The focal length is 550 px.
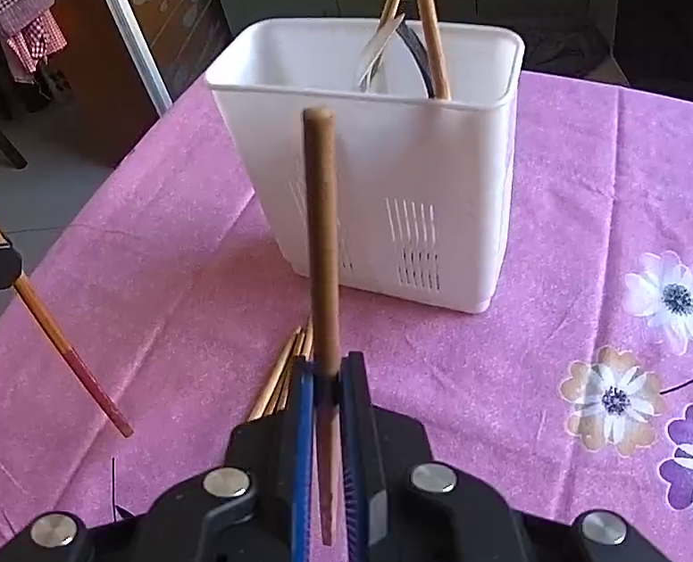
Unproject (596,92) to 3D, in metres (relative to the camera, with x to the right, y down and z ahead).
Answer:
(0.221, -0.161, 0.427)

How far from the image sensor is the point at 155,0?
1.306 meters

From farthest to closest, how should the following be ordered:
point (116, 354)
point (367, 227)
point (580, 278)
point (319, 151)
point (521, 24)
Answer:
point (521, 24), point (116, 354), point (580, 278), point (367, 227), point (319, 151)

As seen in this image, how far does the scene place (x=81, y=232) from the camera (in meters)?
0.431

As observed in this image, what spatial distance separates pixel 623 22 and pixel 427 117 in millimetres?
1527

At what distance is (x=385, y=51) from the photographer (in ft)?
0.828

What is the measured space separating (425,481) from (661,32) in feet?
4.651

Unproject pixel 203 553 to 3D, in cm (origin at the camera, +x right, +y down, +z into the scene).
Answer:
(-1.9, 3.8, 6.7)

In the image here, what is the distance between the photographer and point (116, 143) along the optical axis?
5.100ft

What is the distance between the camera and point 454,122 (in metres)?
0.206

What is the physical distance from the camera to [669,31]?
1044mm

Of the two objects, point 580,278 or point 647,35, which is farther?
point 647,35

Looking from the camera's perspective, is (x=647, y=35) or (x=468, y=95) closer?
(x=468, y=95)

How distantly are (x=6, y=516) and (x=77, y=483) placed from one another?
62 mm

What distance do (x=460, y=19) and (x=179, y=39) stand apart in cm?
94.5

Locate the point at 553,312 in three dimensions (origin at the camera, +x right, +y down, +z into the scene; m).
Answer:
(0.125, 0.020, 0.316)

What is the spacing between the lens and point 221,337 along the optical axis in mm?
345

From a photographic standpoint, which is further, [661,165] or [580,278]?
[661,165]

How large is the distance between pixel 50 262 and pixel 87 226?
0.046 metres

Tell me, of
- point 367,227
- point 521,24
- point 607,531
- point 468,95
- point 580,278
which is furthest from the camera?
point 521,24

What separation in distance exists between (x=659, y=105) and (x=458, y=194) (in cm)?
30.0

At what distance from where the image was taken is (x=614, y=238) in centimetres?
33.7

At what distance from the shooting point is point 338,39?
0.261 m
